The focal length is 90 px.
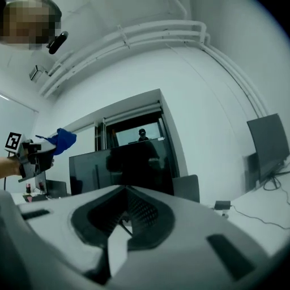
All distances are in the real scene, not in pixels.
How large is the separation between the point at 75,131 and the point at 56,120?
0.531 m

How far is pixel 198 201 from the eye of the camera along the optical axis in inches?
16.94

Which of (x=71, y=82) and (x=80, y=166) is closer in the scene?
(x=80, y=166)

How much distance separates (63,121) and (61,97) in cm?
87.9

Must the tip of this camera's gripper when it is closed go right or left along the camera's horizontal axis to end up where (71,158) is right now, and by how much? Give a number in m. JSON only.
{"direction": "left", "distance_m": 0.460}

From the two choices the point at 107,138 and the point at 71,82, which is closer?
the point at 107,138

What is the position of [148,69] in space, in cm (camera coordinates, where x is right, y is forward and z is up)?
(7.9, 86.6, 92.8)

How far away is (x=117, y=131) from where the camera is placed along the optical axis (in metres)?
1.051

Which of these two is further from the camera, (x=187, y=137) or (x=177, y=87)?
(x=177, y=87)

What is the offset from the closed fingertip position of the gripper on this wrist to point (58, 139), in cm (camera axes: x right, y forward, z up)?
(-23.8, 7.9, 6.9)

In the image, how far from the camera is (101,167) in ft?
1.292

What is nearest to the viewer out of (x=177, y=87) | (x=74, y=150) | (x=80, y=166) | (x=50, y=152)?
(x=50, y=152)

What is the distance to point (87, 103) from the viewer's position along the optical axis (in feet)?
2.915

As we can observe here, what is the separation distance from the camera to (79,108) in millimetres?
895

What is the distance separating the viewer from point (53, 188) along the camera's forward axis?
0.609 m

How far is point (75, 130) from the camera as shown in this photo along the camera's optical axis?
1.004 metres

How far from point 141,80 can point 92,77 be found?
980mm

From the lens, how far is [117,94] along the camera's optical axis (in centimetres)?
82.4

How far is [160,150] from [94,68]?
200.7 cm

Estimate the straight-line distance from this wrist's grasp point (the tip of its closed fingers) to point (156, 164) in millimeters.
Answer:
277

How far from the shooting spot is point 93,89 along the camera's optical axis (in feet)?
3.105

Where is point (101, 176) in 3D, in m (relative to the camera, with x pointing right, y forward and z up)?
(-0.219, 0.384, -0.167)

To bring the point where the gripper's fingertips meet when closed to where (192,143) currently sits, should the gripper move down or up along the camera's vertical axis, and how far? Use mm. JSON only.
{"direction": "up", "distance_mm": 62}

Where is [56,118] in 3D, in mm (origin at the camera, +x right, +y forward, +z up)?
(-1535, 992, 495)

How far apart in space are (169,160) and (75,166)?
0.538 m

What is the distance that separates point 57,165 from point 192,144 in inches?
70.40

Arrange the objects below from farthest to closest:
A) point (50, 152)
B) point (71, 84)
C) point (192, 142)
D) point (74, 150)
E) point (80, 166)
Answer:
point (71, 84) > point (74, 150) > point (192, 142) > point (80, 166) > point (50, 152)
